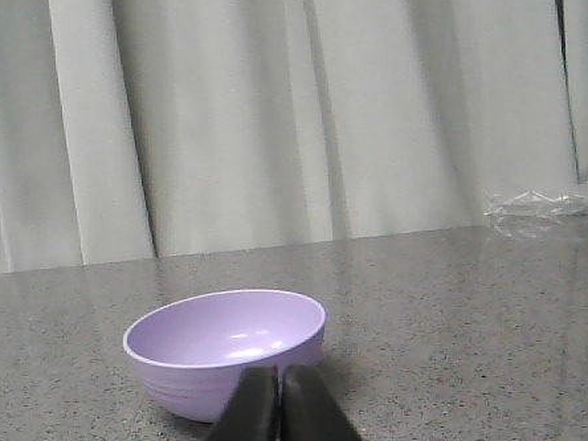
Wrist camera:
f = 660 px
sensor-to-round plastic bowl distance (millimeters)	479
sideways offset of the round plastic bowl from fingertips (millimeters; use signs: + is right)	-61
